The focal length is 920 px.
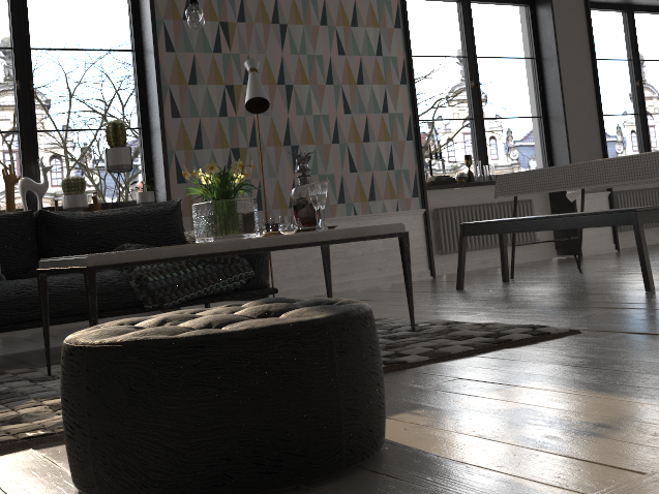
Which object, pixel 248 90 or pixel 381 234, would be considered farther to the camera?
pixel 248 90

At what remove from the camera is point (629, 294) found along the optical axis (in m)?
4.97

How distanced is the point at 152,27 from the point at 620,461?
5.48 metres

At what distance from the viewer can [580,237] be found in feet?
23.5

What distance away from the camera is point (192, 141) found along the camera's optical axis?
6.77m

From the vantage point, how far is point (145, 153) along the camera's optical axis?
6782mm

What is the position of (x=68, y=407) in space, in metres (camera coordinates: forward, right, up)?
(1.98, -0.55, -0.34)

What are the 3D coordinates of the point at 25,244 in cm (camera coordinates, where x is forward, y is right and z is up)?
(507, -167, 2)

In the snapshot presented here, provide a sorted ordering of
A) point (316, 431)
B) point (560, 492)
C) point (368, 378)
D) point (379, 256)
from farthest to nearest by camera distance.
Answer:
point (379, 256) > point (368, 378) > point (316, 431) > point (560, 492)

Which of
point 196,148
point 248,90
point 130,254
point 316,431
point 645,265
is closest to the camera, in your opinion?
point 316,431

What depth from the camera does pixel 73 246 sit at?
515 centimetres

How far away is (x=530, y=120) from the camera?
166 ft

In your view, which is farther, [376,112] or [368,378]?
[376,112]

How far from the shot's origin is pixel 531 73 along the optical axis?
357 inches

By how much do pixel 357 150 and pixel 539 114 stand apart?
236 centimetres

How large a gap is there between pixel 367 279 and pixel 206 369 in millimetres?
5718

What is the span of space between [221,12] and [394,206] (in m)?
2.15

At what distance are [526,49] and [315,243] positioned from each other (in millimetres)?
5949

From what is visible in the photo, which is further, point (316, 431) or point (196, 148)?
point (196, 148)

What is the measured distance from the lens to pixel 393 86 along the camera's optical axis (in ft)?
25.4

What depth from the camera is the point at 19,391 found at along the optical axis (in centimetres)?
355

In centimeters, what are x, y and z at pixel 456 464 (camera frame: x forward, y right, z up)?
(197, 27, -45)

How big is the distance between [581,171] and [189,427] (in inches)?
187
